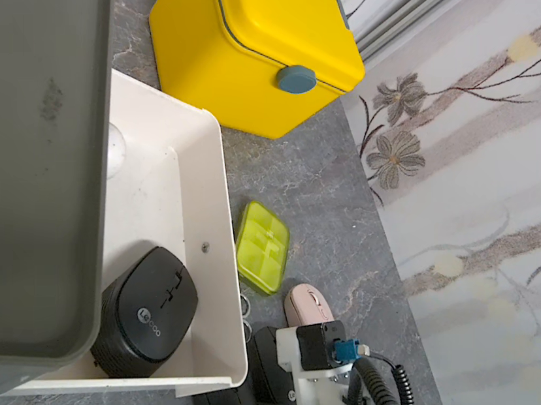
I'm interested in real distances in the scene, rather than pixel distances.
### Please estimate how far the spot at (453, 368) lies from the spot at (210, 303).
63.1 cm

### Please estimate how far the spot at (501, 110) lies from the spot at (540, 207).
15.8 cm

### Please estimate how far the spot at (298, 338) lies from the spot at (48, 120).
24.0 cm

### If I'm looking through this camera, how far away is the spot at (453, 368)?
80.1 cm

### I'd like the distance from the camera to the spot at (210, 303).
31.8 cm

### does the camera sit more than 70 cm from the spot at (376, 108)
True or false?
true

